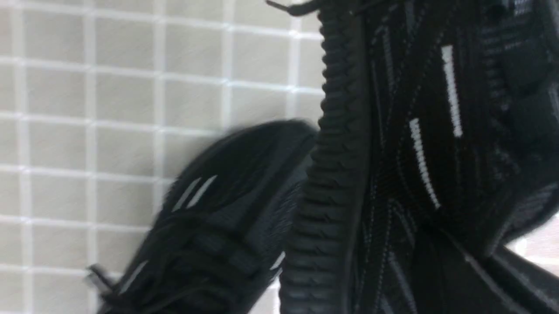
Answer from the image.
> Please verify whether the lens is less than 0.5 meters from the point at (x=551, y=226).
Yes.
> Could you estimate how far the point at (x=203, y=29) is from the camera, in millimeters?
Close to 287 millimeters.
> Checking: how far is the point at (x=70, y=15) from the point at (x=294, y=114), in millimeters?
approx 174 millimeters
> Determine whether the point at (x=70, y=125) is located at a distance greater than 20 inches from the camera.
No.
